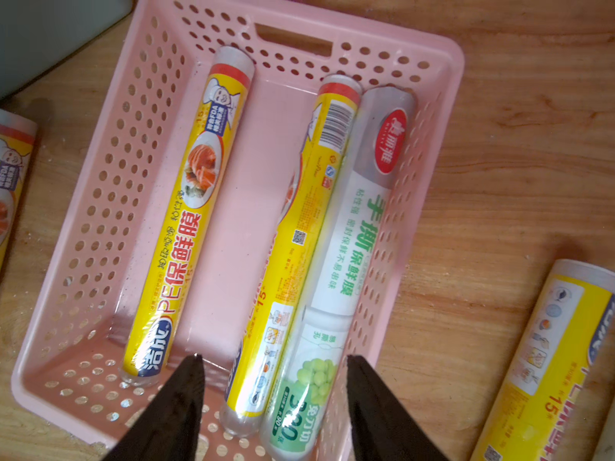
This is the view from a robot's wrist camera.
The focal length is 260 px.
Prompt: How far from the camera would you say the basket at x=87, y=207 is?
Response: About 19.8 cm.

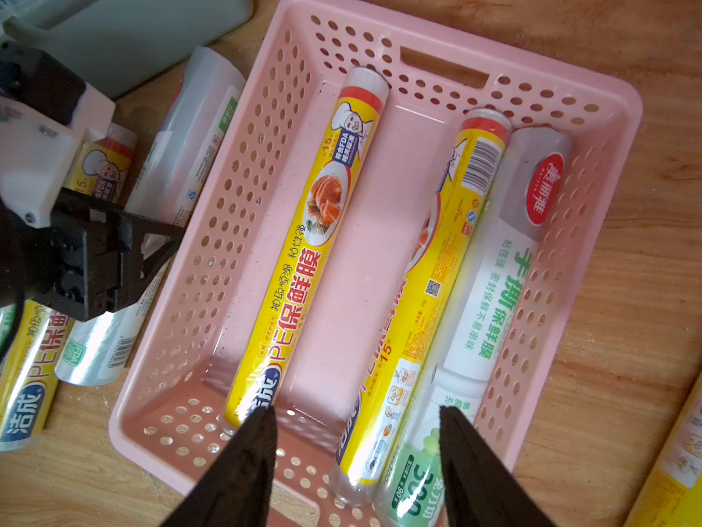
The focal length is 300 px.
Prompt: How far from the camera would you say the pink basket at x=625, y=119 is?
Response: About 17.4 cm.

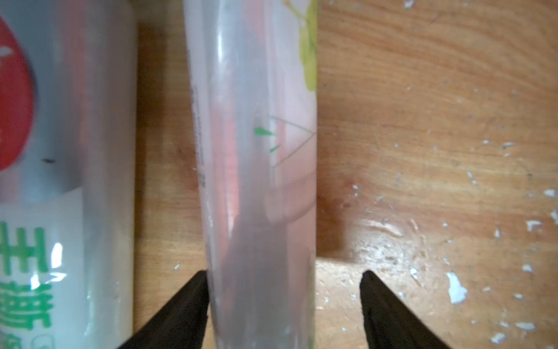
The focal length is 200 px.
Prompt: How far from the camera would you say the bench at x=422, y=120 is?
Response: About 9.8 cm.

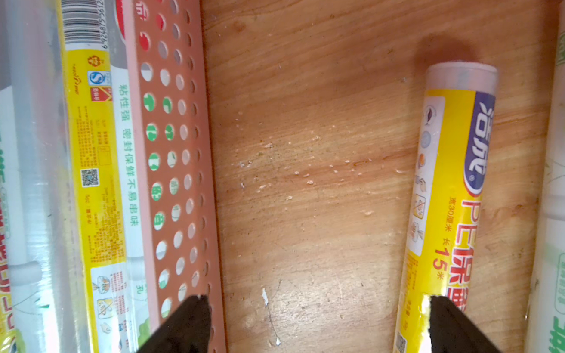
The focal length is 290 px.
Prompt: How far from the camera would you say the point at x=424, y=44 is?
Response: About 18.0 cm.

